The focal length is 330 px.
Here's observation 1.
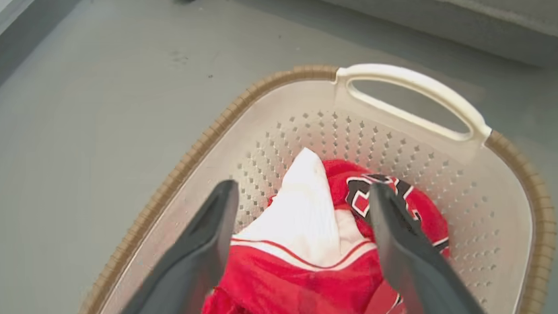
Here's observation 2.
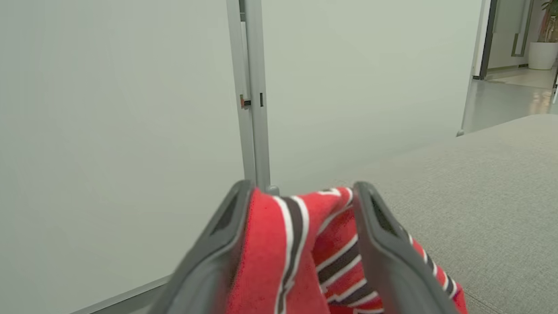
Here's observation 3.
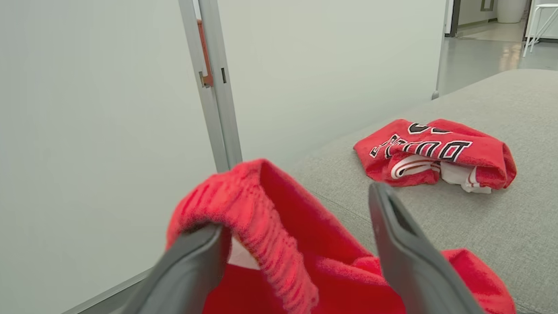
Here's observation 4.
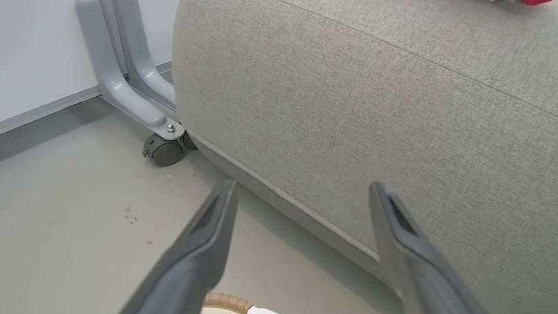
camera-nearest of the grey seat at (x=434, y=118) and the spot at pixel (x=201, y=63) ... the grey seat at (x=434, y=118)
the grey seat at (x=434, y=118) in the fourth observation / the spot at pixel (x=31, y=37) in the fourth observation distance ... 57.7 centimetres
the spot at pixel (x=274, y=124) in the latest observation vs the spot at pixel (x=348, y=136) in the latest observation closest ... the spot at pixel (x=348, y=136) in the latest observation
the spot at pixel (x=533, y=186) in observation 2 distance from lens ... 56.7 centimetres
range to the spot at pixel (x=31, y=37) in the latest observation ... 50.9 centimetres
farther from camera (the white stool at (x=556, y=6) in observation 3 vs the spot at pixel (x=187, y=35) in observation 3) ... the white stool at (x=556, y=6) in observation 3
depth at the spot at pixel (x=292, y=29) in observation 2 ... 82.6 centimetres
